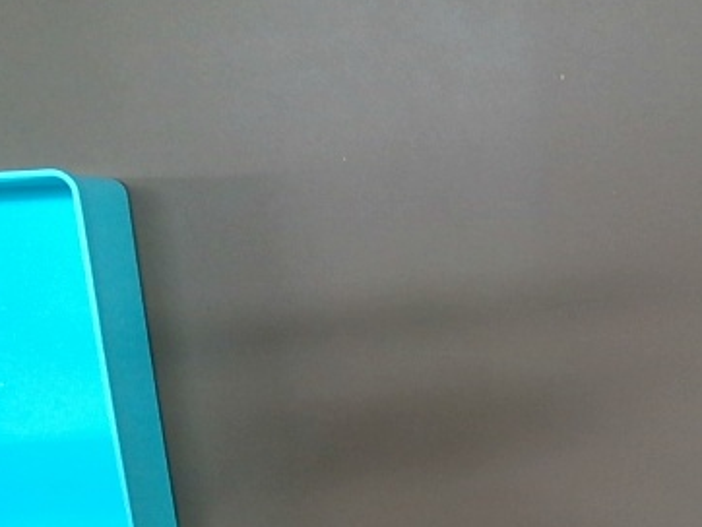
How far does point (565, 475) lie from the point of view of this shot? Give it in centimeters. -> 58.3
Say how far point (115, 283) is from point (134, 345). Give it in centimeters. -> 5.3
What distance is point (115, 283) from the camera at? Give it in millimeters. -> 526
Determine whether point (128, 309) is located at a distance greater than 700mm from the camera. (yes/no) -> No
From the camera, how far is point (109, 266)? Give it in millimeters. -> 521
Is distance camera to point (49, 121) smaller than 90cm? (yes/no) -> Yes
